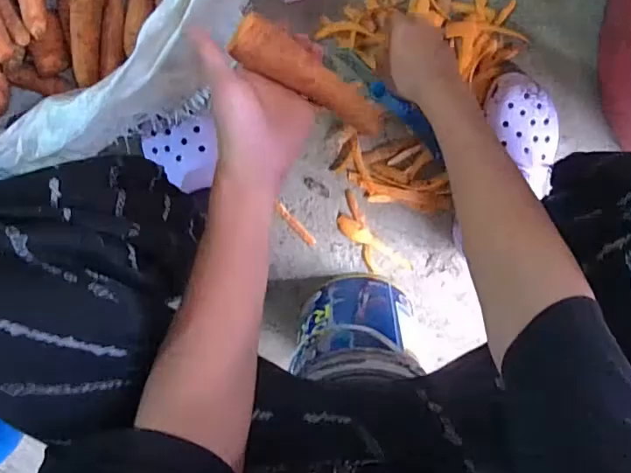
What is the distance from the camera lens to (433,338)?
0.71 metres

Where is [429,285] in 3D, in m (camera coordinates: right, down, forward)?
(0.157, 0.070, 0.740)

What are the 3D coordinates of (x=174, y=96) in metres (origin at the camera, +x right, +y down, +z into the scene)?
(-0.155, -0.150, 0.559)

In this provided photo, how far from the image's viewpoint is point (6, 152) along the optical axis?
21.12 inches

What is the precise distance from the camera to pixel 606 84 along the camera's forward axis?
58.2 centimetres

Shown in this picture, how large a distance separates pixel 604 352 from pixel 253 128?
278 millimetres

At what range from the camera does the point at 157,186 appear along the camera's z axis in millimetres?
517

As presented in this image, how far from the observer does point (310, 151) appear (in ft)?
2.17

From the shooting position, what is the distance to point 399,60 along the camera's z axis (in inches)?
17.83

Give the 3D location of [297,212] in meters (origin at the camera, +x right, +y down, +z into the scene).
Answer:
(-0.022, -0.031, 0.697)

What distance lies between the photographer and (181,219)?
0.49 meters

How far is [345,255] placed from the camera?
722 millimetres

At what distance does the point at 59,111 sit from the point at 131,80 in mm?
97

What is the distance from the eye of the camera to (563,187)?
491 millimetres
